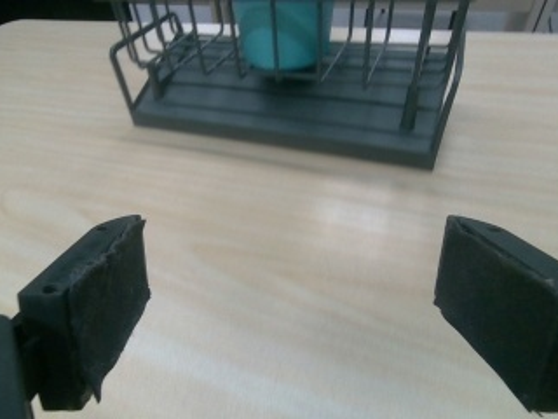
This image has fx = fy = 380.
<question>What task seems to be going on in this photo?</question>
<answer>An open gripper seems to be positioned over a table, perhaps getting ready to handle something at the rack.</answer>
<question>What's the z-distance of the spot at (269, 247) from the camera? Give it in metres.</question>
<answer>0.21 metres.</answer>
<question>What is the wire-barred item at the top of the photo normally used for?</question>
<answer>A rack like this is normally used for holding items such as dishes, often while they drain.</answer>
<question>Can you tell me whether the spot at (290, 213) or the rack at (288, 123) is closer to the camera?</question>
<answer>Looks like the spot at (290, 213).</answer>
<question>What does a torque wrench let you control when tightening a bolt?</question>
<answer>It lets you control how much turning force is applied to the bolt.</answer>
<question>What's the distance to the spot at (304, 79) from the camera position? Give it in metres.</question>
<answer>It's about 0.28 metres away.</answer>
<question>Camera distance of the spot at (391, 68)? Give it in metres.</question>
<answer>Looks like 0.27 metres.</answer>
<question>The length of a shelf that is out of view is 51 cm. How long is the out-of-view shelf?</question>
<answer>51 cm</answer>
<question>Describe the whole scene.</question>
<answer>A dark wire rack with a solid base stands on a light wood-grain surface, and a teal object is visible behind its bars. Two dark gripper fingers reach in from the left and right edges, with empty tabletop between them.</answer>
